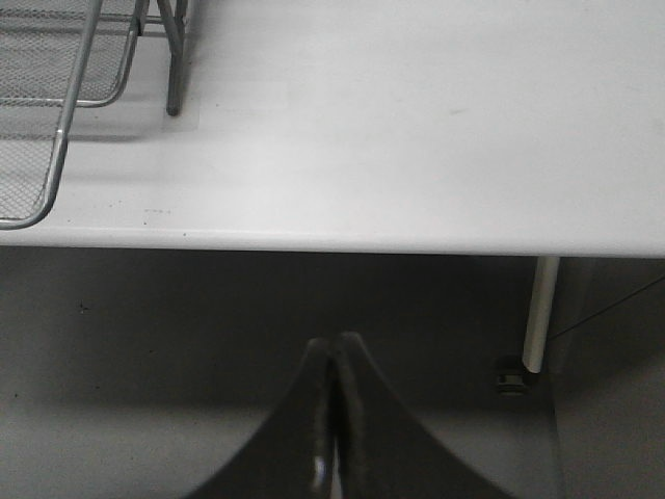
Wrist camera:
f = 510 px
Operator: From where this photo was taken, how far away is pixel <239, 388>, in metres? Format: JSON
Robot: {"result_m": 1.066}
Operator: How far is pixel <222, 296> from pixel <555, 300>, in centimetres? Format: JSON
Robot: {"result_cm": 67.8}
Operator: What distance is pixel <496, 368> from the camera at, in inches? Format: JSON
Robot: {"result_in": 42.7}
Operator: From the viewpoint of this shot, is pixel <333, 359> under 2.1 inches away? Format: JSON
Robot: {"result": false}
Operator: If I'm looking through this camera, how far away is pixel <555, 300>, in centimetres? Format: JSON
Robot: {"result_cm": 93.6}
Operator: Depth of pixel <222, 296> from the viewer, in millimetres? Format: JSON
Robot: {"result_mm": 1137}
